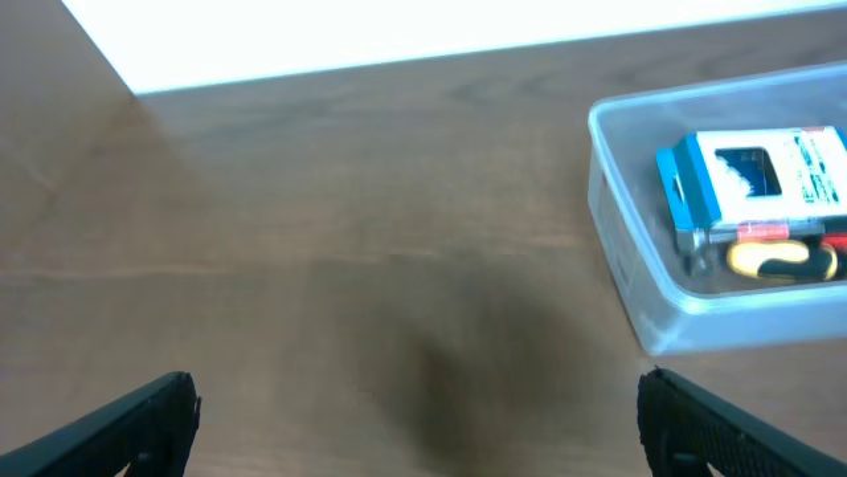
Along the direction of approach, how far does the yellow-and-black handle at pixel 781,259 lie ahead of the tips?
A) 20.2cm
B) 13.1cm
A
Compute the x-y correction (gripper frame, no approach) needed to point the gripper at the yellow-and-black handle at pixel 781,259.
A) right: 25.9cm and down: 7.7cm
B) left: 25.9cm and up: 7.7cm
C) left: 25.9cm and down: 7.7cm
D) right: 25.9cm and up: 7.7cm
A
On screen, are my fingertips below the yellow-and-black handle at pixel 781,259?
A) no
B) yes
B
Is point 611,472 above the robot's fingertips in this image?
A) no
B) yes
A
